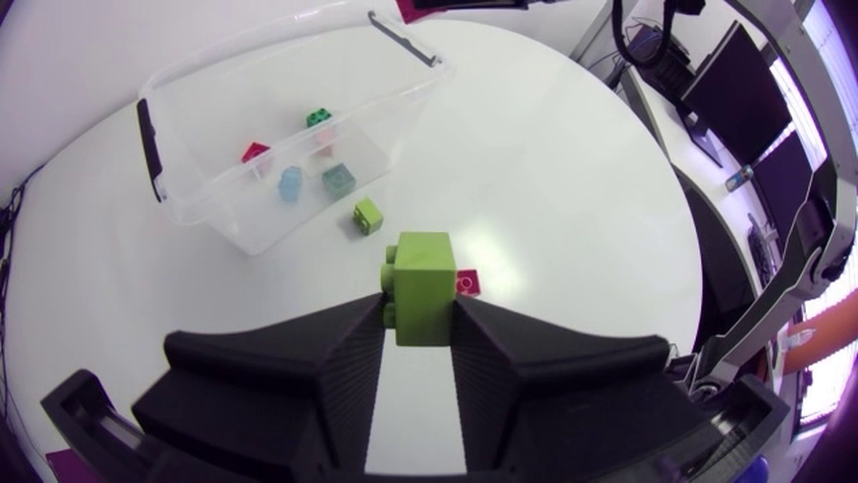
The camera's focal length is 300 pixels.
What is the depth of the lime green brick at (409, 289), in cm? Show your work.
Physical size ≈ 2.5 cm
Edge pixels: (382, 289), (455, 289)
Apparent size = 455 - 382 = 73 px
Distance = focal length × physical size / apparent size = 300 × 2.5 / 73 = 10.3 cm
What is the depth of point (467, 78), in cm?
55.3
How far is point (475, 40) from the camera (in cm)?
63.9
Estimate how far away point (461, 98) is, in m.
0.52
